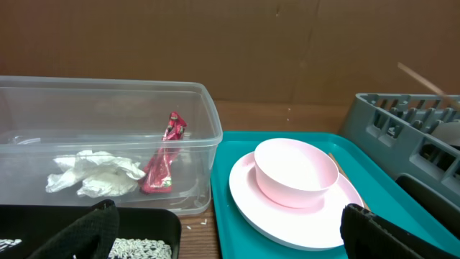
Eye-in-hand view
tool tip to the plate located at (x=304, y=229), distance please
[millimeters] No need to be exact. Digits only.
231

How much do the fingers need to go left or right to get in line with the black tray located at (x=152, y=224) (millimeters)? No need to be exact.
82 left

Lining up with the teal tray located at (x=245, y=244) — what's the left/right and up/down move for the gripper (millimeters)? No need to be exact.
17 right / 164 down

remaining fingertip advance to the teal tray located at (x=245, y=244) (millimeters)? No need to be exact. Digits only.
112

For the tool to point directly at the black tray located at (x=152, y=224), does it move up or down in the camera picture?
down

